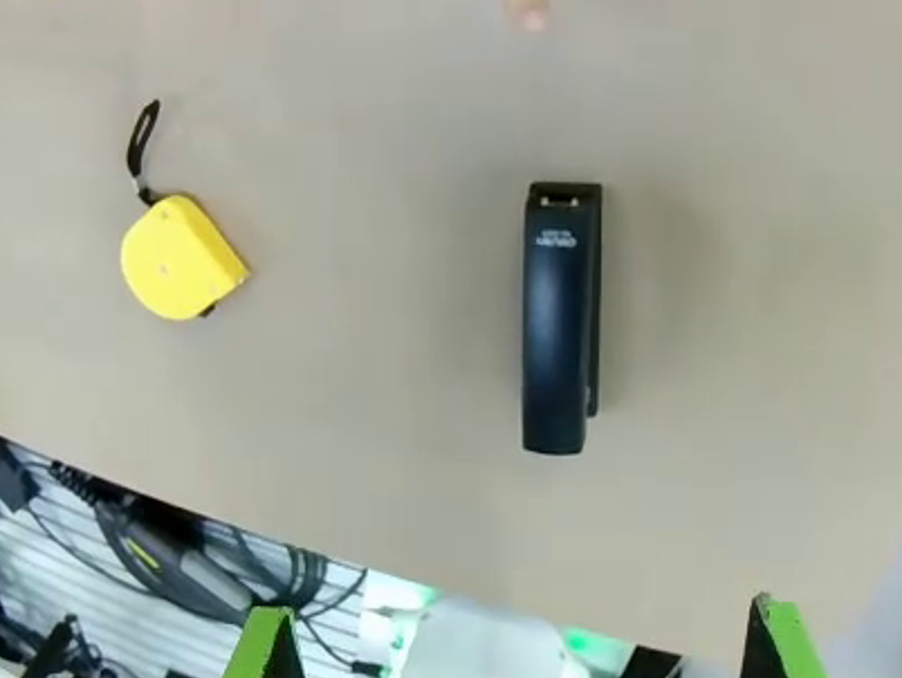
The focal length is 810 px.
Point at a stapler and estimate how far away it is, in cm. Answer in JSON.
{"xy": [559, 317], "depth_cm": 34.2}
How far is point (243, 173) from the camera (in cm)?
38.4
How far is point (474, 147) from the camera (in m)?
0.359
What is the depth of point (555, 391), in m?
0.352
